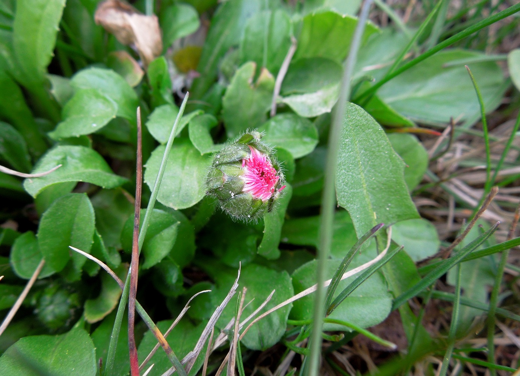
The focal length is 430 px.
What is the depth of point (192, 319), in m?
0.07
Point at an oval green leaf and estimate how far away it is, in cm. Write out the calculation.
Location: (72, 169)
Edge pixels: (23, 181), (124, 178)
Span in the image = √((124 - 23)² + (181 - 178)²) = 101 px
Real span ≈ 1.5 cm
Distance from the camera = focal length × real span / span in the image = 430 × 1.5 / 101 = 6.4 cm
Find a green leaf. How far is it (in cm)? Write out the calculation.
Location: (370, 175)
Edge pixels: (350, 103), (384, 223)
Span in the image = √((384 - 350)² + (223 - 103)²) = 125 px
Real span ≈ 1.9 cm
Distance from the camera = focal length × real span / span in the image = 430 × 1.9 / 125 = 6.5 cm
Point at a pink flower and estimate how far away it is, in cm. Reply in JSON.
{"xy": [259, 175], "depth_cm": 5.8}
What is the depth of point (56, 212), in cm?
6.2
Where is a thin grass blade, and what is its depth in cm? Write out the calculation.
Location: (442, 269)
Edge pixels: (392, 307), (499, 223)
Span in the image = √((499 - 392)² + (307 - 223)²) = 136 px
Real span ≈ 1.9 cm
Distance from the camera = focal length × real span / span in the image = 430 × 1.9 / 136 = 6.0 cm
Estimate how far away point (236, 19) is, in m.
0.09
